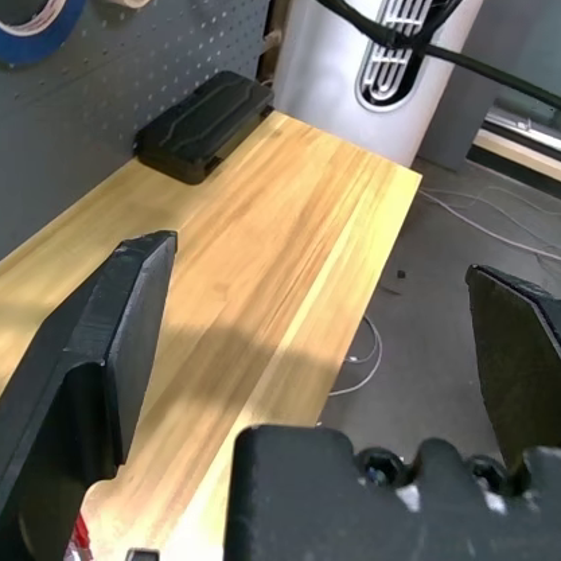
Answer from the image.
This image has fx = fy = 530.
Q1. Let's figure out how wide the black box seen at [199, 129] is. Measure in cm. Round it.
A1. around 8 cm

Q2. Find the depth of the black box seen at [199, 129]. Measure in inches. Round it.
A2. around 23 in

